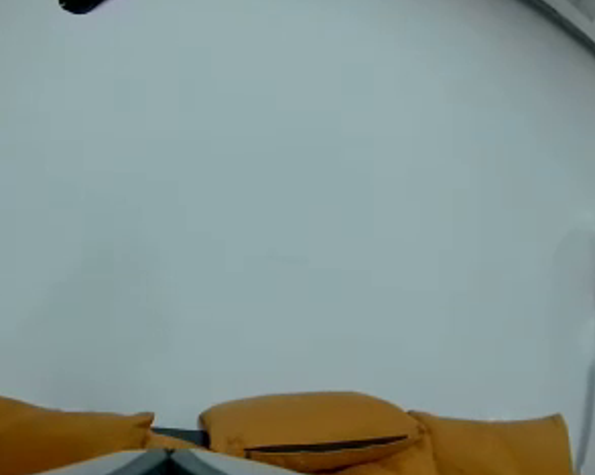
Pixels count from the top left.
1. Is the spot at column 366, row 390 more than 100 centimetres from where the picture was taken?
nope
